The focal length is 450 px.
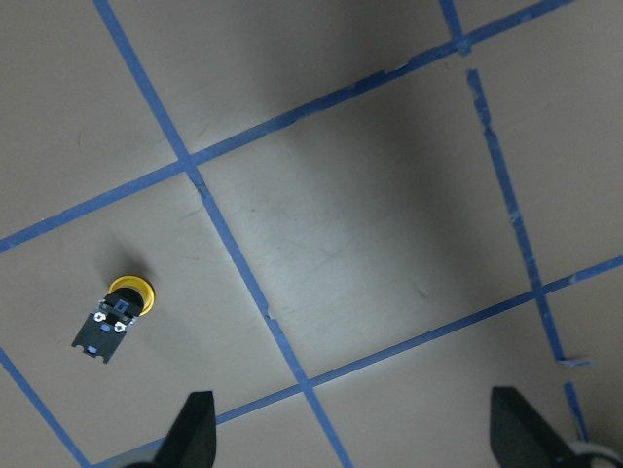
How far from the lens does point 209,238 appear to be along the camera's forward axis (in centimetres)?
37.8

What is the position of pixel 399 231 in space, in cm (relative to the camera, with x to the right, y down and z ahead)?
(7.2, -0.2, 38.7)

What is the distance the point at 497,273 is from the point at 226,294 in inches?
9.59

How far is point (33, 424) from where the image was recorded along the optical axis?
1.388 feet

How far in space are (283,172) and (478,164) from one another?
16.1 centimetres

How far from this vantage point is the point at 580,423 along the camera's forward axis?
46.6 centimetres

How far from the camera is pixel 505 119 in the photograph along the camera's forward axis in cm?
36.3

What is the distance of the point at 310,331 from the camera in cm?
41.2

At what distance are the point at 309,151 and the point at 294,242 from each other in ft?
0.255

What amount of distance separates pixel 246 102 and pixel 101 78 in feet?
0.354

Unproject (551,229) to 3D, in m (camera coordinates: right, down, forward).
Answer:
(0.207, -0.003, 0.396)

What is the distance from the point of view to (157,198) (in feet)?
1.197

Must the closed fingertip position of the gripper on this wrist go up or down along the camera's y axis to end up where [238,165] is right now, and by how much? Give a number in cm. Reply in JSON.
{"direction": "up", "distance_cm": 11.3}

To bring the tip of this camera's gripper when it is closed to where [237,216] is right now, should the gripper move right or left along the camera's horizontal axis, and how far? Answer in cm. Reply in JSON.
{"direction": "left", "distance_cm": 7.7}

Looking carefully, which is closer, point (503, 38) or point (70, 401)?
point (503, 38)

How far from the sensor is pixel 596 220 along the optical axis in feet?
1.299

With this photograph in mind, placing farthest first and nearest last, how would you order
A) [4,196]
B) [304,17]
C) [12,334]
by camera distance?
1. [12,334]
2. [4,196]
3. [304,17]

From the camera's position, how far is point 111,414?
425 millimetres

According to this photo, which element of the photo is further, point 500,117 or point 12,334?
point 12,334

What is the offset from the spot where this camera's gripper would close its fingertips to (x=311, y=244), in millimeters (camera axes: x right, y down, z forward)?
(-16, -49, 225)

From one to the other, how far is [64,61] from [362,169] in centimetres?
23.7

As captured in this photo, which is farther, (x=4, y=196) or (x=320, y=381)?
(x=320, y=381)

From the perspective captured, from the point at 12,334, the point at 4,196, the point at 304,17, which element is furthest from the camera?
the point at 12,334

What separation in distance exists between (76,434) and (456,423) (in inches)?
14.66

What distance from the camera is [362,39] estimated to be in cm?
33.8

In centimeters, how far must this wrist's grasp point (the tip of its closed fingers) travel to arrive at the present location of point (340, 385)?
28.6

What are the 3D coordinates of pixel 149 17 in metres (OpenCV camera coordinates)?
(-0.120, -0.156, 0.324)
